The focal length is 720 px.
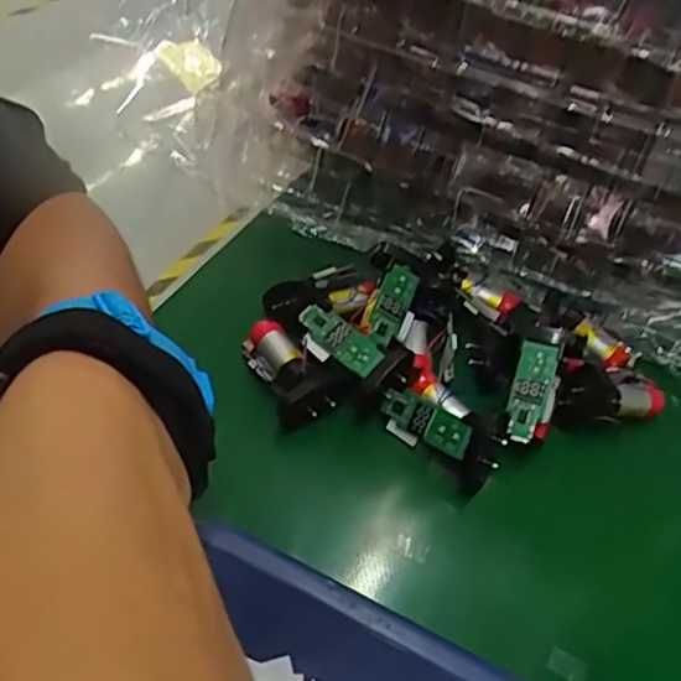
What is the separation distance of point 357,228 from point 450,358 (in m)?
0.108

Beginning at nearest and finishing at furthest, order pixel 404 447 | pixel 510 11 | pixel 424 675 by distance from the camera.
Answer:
pixel 424 675 < pixel 510 11 < pixel 404 447

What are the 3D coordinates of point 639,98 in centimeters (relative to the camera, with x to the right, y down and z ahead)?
(11.3, -9.2, 27.2)

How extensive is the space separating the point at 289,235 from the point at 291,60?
92 millimetres

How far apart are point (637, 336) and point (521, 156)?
10.5cm

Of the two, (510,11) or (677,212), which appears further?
(677,212)

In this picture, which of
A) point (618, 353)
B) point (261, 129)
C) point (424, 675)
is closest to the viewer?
point (424, 675)

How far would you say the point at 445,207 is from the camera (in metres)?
0.367

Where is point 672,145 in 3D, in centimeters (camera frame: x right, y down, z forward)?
(13.4, -7.8, 28.9)

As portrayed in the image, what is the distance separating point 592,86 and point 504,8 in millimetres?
51

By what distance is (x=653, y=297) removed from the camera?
1.116 ft

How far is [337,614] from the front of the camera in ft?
0.702

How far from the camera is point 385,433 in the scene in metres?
0.306

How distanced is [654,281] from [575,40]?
0.132 m

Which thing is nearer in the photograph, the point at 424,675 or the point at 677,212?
the point at 424,675

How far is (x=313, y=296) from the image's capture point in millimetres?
328

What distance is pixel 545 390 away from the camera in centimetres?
29.8

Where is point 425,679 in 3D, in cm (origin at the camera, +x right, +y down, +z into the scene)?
(2.4, 9.7, 20.7)

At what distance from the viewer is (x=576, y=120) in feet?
0.993

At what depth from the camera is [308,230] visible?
1.305 ft

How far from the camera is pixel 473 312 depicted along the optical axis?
13.73 inches

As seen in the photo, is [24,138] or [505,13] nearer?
[505,13]
